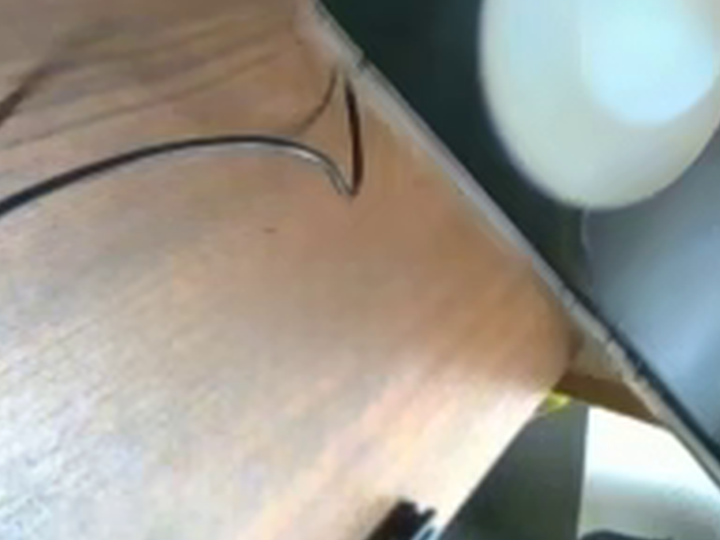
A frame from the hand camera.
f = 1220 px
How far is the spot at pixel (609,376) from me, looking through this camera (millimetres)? around 1061 millimetres
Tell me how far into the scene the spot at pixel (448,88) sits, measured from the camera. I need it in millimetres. around 163 millimetres
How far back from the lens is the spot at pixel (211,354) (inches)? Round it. around 21 inches
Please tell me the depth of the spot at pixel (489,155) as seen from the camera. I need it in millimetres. around 169 millimetres
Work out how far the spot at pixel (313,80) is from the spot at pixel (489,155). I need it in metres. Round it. around 0.39 metres
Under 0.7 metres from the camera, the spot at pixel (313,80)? yep
